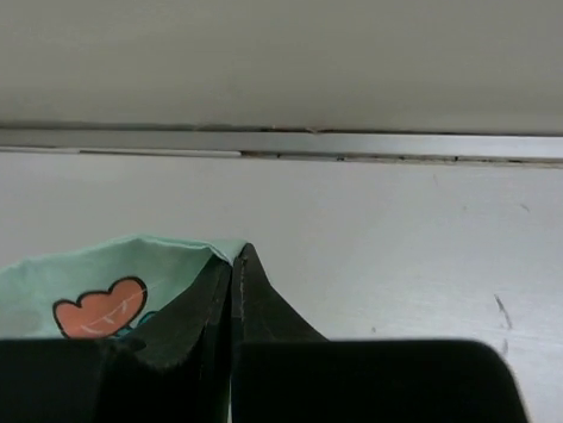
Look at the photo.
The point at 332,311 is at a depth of 38.8 cm.
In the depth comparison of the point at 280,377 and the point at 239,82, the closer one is the point at 280,377.
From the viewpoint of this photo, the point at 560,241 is 37.6 cm away.
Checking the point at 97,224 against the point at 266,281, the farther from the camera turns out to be the point at 97,224.
